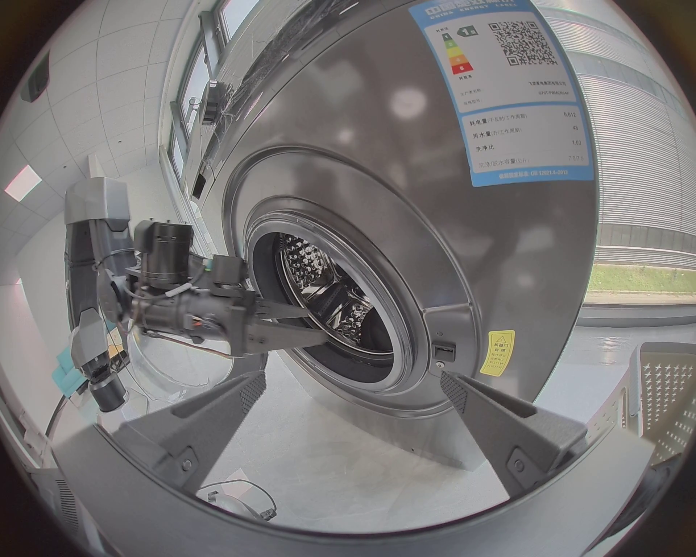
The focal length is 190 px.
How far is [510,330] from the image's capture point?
102 millimetres

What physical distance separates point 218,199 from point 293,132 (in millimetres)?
218

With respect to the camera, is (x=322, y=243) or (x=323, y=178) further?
(x=322, y=243)

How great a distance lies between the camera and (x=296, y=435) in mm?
514

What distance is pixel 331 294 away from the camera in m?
0.591

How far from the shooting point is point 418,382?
20.5cm

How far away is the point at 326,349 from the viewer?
1.326ft

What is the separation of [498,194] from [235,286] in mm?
228

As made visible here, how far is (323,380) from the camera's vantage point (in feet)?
1.348

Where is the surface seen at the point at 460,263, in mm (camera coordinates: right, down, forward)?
(69, -9, 106)

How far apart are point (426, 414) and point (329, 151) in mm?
333

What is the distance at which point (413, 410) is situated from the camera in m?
0.249

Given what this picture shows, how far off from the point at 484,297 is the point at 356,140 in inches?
5.08

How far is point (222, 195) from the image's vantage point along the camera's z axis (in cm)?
24.1

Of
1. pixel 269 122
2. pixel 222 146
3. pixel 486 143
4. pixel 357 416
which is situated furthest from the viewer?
pixel 357 416

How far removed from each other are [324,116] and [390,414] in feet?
1.369

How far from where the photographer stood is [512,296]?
93 mm

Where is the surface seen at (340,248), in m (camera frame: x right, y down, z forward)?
(-0.007, -0.026, 0.165)

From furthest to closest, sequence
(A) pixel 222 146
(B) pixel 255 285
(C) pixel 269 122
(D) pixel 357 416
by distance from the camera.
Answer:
(D) pixel 357 416 → (B) pixel 255 285 → (A) pixel 222 146 → (C) pixel 269 122

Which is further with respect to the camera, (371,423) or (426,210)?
(371,423)

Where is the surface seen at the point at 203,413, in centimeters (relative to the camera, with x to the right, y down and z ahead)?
(-5.1, 4.8, 4.7)

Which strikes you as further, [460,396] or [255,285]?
[255,285]

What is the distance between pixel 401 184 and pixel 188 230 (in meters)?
0.217
